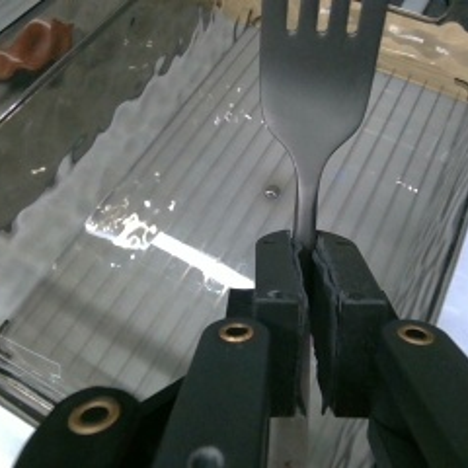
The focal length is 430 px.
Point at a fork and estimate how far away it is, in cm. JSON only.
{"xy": [318, 63], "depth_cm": 8.0}
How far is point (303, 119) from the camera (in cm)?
8.2
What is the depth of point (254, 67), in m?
0.263
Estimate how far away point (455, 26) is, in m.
0.235
